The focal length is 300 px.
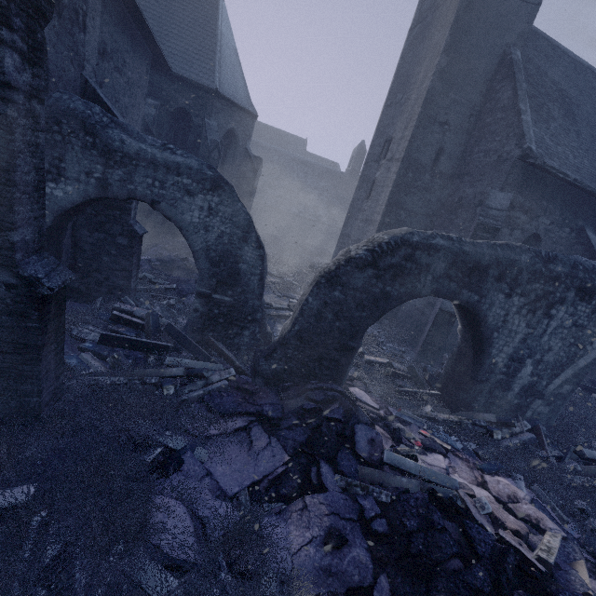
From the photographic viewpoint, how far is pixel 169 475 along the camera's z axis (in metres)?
3.69

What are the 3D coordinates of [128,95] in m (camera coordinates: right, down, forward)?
(-5.50, -6.60, 9.70)

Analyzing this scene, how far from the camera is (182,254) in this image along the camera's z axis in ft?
40.7

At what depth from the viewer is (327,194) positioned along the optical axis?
111ft

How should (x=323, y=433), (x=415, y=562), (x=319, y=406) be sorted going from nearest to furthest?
(x=415, y=562) → (x=323, y=433) → (x=319, y=406)

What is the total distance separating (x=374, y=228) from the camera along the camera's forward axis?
11.9m

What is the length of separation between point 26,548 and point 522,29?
57.5ft

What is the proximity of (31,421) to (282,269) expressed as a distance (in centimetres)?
1399

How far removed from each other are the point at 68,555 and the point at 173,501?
955 millimetres

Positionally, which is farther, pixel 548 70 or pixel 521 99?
pixel 548 70

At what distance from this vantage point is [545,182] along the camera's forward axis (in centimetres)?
999

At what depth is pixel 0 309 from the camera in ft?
10.8

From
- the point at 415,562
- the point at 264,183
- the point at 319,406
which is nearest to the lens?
the point at 415,562

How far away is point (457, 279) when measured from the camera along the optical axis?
5922 mm

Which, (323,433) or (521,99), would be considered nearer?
(323,433)

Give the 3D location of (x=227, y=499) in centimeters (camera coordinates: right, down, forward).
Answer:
(-85, 245, 362)

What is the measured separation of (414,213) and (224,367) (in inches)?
379

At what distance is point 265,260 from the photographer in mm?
6992

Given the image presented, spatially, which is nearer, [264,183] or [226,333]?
[226,333]

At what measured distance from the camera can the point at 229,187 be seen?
5848 millimetres

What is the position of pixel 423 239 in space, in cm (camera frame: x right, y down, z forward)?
(237, -110, 564)

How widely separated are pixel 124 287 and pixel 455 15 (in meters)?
13.4

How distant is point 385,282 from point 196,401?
4044 millimetres
